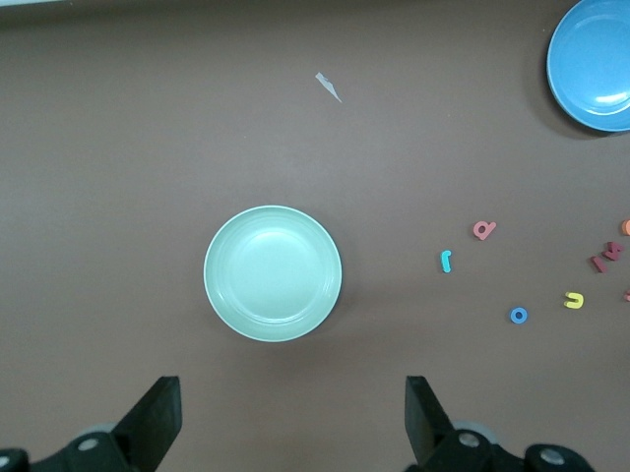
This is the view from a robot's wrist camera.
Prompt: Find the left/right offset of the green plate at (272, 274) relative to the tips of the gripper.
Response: Left by 0.058 metres.

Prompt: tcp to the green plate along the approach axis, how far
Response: 0.400 metres.

